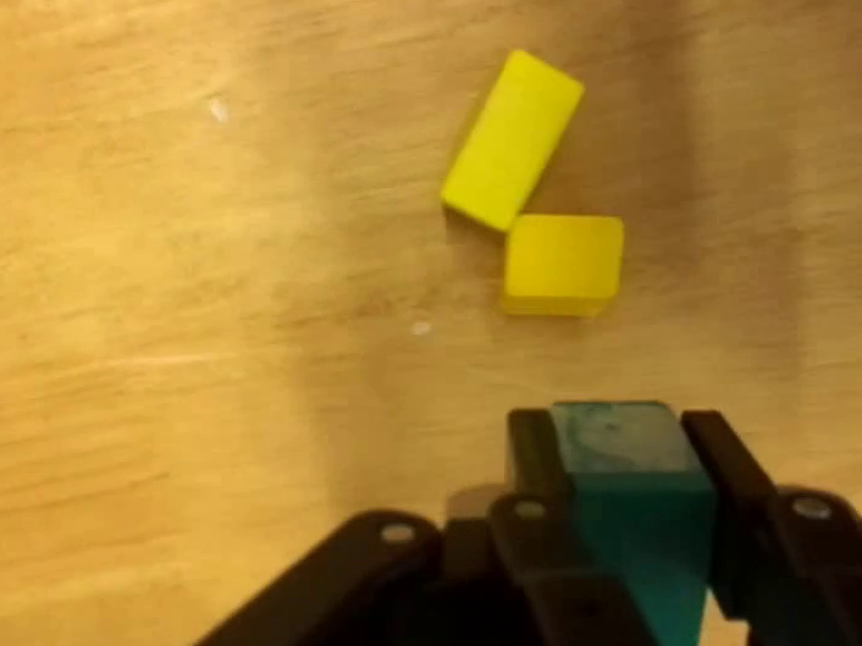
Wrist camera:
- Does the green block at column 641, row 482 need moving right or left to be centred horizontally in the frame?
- Left
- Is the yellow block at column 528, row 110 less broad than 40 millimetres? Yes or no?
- Yes
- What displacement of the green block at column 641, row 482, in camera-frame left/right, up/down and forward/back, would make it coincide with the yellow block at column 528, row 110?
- Left: 14 millimetres, up: 78 millimetres and forward: 56 millimetres
